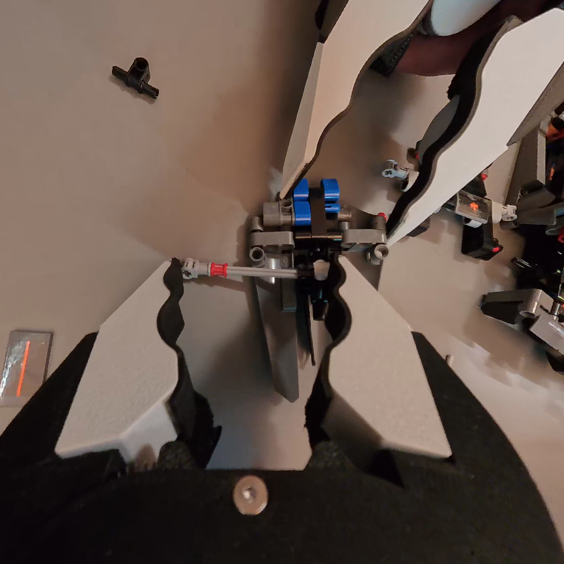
depth to the grey axle at 241,271 = 146 mm.
depth to the spot at pixel 514,328 = 220 mm.
the spot at pixel 244,101 distance from viewpoint = 176 mm.
the spot at pixel 490,142 depth (from camera) = 134 mm.
the spot at pixel 479,65 vs the spot at pixel 302,370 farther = The spot at pixel 302,370.
